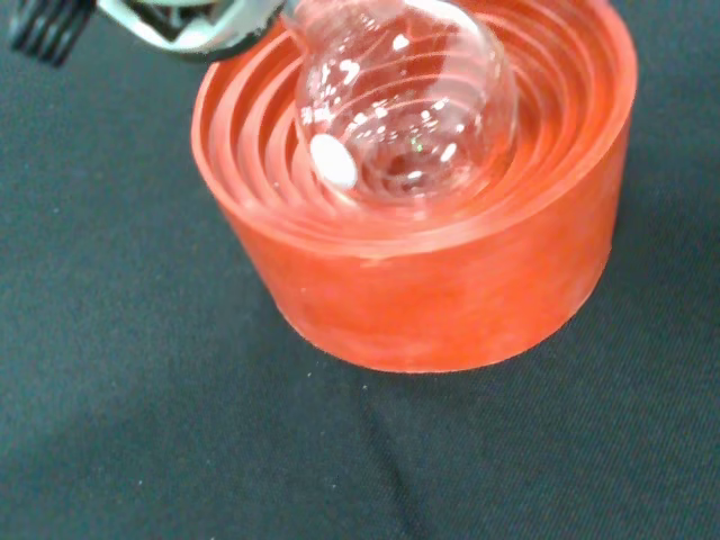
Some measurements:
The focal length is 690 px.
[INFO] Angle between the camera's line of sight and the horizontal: 52 degrees
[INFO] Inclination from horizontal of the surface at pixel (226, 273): 0 degrees
